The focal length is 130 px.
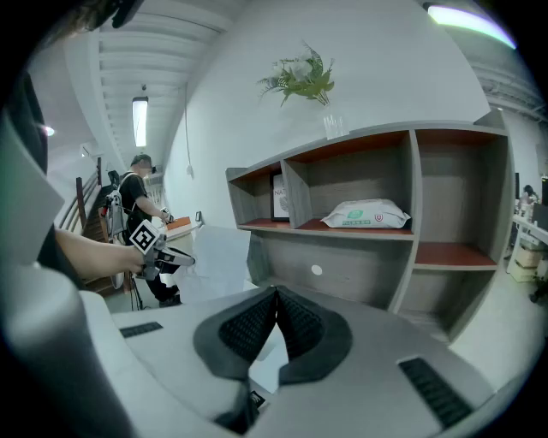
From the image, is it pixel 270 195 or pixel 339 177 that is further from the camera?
pixel 270 195

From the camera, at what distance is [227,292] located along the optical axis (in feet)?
1.20

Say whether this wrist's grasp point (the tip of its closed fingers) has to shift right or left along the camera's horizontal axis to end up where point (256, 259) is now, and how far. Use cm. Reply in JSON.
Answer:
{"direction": "left", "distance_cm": 9.7}

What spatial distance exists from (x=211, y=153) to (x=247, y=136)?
457 mm

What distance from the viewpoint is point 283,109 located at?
16.63 inches

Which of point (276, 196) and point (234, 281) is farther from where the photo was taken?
point (276, 196)

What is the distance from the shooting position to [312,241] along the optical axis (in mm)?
509

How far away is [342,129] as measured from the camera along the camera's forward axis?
0.910 feet

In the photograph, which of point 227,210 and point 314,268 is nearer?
point 314,268

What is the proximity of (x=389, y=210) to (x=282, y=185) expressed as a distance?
1.225 ft

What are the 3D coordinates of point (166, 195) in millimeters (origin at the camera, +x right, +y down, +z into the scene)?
(-3459, -811, 3362)

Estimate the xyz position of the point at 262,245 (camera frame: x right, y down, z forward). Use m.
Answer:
(-0.073, 0.139, 0.709)

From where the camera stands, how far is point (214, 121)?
2.456 feet

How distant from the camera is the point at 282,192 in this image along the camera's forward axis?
0.51 metres

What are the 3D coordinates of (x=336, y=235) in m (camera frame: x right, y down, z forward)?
(0.151, 0.036, 0.300)

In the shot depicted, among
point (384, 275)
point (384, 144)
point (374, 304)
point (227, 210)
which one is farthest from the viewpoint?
point (227, 210)

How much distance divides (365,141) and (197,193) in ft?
4.79

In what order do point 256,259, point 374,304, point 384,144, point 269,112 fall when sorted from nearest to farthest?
point 384,144 < point 374,304 < point 269,112 < point 256,259

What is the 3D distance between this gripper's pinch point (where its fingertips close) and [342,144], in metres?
0.32

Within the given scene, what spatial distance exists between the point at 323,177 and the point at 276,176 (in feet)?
0.65

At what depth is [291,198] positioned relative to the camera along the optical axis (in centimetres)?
37.8

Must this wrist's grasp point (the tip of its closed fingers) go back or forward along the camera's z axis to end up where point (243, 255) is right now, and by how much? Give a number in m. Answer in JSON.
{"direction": "forward", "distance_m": 0.293}

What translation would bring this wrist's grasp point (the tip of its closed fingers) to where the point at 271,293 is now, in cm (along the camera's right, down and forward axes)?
(0.3, 0.5, -1.2)

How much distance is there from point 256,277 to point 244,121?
850 millimetres

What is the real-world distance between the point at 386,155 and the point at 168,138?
338.8cm

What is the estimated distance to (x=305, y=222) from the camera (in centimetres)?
43.5

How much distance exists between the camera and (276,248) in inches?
25.93
